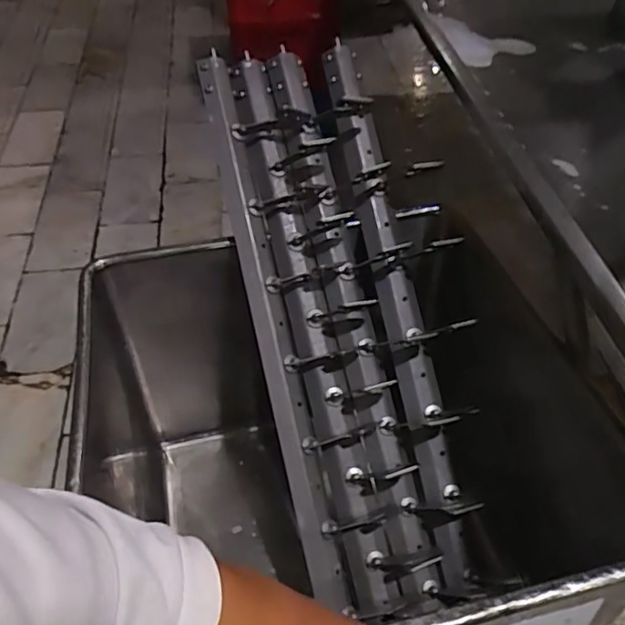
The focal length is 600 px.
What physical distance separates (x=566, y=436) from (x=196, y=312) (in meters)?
0.636

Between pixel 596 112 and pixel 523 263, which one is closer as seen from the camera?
pixel 596 112

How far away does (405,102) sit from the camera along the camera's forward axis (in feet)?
7.236

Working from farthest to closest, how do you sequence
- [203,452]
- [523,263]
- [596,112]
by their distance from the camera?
1. [523,263]
2. [203,452]
3. [596,112]

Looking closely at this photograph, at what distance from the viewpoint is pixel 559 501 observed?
2.914 ft

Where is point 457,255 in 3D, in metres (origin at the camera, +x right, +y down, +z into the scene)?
(0.227, -0.089, 0.931)

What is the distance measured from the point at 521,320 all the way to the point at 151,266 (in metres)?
0.587

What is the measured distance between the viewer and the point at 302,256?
0.957 meters

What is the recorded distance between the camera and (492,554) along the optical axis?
2.982 ft

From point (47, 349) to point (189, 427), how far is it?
531 mm

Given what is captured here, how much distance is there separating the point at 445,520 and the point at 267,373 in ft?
1.184

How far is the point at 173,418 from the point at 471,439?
0.596m

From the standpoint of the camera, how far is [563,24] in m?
1.384

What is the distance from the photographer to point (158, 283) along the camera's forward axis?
0.984 m

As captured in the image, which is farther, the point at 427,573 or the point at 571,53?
the point at 571,53

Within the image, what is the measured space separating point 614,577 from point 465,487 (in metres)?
0.364

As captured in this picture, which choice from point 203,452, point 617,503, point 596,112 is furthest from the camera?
point 203,452

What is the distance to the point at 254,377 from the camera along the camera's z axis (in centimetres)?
118.9

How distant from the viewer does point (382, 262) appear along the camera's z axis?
3.150ft

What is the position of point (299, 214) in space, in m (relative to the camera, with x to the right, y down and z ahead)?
(-0.022, -0.159, 0.970)

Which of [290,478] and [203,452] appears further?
[203,452]

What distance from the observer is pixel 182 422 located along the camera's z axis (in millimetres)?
1220

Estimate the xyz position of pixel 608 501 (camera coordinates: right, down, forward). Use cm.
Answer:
(42.9, 27.4, 86.4)
